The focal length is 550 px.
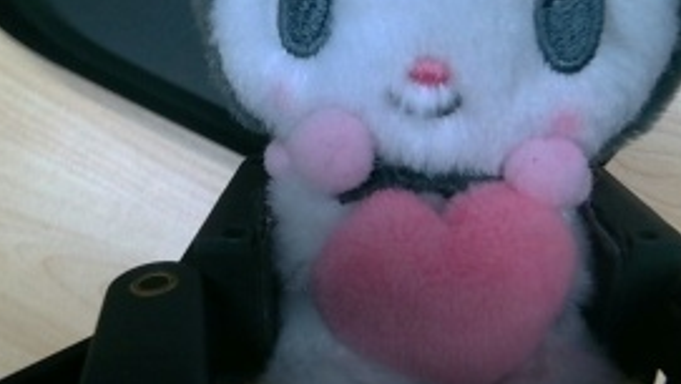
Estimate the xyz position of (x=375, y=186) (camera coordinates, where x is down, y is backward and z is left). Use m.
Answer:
(-0.001, -0.079, -0.005)

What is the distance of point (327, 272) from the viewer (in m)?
0.078

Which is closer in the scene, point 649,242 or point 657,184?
point 649,242

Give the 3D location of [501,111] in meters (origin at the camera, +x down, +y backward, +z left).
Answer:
(-0.011, -0.072, -0.022)

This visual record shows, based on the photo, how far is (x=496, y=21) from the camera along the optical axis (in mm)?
67

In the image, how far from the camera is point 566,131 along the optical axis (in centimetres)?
7.4

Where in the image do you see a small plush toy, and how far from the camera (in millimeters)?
[430,121], 74 millimeters

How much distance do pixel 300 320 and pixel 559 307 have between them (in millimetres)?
37

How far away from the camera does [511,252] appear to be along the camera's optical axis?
71mm

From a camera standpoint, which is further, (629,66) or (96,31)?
(96,31)

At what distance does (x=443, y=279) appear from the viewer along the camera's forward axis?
7.1cm

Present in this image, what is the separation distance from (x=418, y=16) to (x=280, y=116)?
0.99 inches

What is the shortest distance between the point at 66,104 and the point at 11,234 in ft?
0.223

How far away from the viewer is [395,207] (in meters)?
0.076

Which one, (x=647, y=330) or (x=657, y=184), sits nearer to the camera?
(x=647, y=330)

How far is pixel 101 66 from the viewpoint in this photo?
0.804 feet

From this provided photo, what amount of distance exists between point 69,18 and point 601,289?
0.248m

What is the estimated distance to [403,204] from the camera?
7.6 centimetres
